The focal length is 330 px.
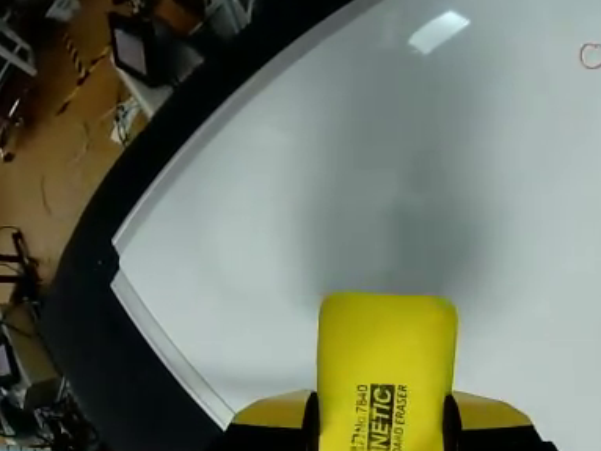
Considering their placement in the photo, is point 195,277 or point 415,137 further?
point 195,277

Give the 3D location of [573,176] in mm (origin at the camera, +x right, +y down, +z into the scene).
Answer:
(163, -35, 150)

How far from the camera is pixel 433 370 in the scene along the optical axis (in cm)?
8.9

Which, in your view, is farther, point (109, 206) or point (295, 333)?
point (109, 206)

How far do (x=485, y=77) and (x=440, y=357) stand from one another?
0.579ft

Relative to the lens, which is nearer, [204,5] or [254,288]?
[254,288]

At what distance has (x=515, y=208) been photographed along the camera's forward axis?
0.518 feet

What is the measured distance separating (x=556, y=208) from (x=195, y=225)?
0.222 metres

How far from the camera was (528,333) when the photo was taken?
14.6 centimetres

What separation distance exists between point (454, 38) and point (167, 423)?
1.100ft

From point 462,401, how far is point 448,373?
0.036 ft

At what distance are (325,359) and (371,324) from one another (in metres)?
0.018

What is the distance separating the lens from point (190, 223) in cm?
20.6

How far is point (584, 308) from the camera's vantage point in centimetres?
13.7

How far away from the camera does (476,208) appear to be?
16.4 centimetres

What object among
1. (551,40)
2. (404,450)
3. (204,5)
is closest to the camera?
(404,450)

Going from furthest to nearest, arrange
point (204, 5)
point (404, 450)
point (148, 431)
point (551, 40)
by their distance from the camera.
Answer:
point (204, 5) → point (148, 431) → point (551, 40) → point (404, 450)

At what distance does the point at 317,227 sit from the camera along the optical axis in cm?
18.4

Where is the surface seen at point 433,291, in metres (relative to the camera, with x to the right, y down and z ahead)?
(0.070, 0.035, 0.164)

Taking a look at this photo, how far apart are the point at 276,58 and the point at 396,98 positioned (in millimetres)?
88

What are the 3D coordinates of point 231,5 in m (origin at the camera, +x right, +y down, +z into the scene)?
(-0.243, -0.638, 0.809)

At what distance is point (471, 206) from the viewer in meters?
0.165

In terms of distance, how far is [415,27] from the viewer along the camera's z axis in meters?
0.189
